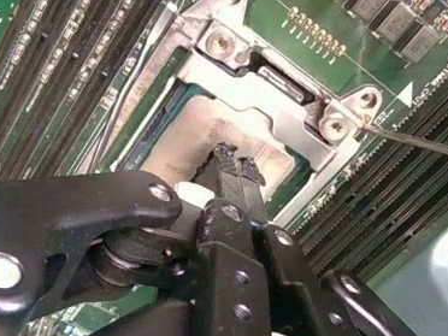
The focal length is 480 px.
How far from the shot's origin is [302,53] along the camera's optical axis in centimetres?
15.4

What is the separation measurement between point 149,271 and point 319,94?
0.079m

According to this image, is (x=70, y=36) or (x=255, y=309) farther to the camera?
(x=70, y=36)

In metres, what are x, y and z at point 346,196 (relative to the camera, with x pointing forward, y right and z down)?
(0.176, 0.044, 0.011)

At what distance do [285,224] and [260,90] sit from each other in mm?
56

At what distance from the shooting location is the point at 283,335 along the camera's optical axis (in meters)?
0.096

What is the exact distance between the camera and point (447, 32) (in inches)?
6.05

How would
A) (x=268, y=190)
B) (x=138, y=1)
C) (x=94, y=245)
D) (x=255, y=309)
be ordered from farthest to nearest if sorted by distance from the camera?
1. (x=268, y=190)
2. (x=138, y=1)
3. (x=94, y=245)
4. (x=255, y=309)

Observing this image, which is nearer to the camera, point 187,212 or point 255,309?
point 255,309

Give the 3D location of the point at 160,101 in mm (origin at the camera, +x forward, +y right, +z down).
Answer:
(154, -20, -21)

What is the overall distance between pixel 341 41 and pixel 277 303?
0.286 ft

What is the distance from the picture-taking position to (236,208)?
0.129 m

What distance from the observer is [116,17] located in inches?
5.67

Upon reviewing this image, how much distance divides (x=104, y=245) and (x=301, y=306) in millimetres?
45

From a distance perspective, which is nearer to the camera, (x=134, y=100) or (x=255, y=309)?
(x=255, y=309)

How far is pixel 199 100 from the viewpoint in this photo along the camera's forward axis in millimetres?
151

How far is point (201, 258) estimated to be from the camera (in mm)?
98

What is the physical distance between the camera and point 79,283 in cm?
9.9

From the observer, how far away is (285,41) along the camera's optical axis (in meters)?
0.152

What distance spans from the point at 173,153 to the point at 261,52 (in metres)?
0.042

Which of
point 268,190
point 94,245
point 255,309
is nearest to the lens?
point 255,309

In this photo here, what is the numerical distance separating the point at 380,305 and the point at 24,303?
8.7cm

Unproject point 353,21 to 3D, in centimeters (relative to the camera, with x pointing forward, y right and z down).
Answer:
(15.0, 3.9, -4.4)
